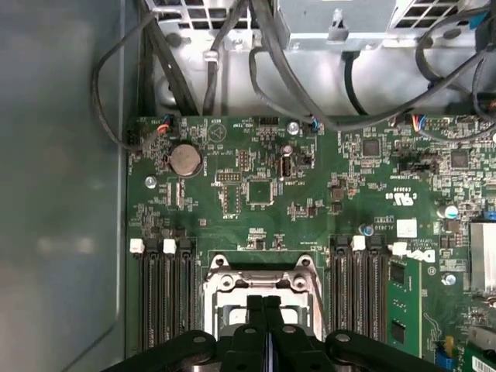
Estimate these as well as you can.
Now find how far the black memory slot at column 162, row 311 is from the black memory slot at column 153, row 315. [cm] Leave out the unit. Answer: 0.6
